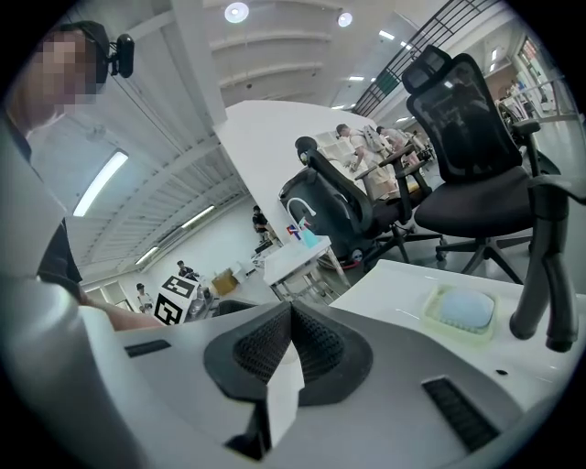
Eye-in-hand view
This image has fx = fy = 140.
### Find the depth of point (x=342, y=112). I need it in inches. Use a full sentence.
The camera sees point (x=342, y=112) at a depth of 106.2 in.

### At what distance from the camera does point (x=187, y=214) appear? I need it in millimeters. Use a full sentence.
Looking through the camera, point (x=187, y=214) is about 3632 mm away.

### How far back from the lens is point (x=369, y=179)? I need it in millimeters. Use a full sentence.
The distance from the camera to point (x=369, y=179) is 1127 mm.

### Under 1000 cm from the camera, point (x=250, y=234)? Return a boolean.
True

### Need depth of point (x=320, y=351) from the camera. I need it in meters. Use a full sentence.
Looking through the camera, point (x=320, y=351) is about 0.069 m away.

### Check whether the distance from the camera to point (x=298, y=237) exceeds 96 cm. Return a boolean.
True

